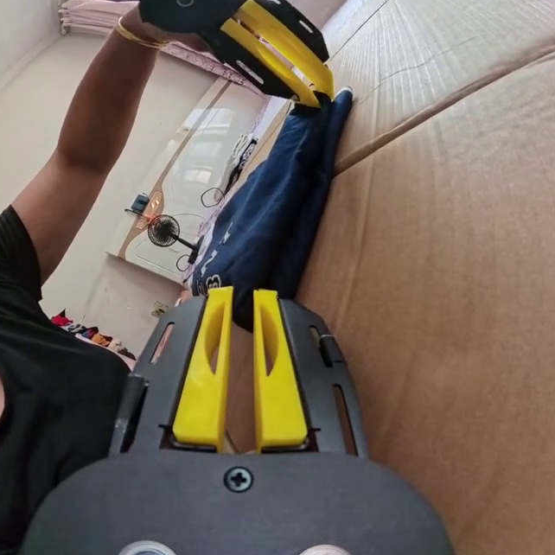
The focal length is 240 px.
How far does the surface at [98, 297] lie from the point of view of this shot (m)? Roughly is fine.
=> 1.26 m
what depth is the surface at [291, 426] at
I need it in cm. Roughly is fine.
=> 6 cm
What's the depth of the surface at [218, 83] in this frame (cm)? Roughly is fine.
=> 175 cm
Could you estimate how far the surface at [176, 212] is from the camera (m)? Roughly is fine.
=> 1.43 m
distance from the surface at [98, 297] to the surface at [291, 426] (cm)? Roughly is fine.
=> 165 cm
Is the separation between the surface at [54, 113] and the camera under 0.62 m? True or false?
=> false
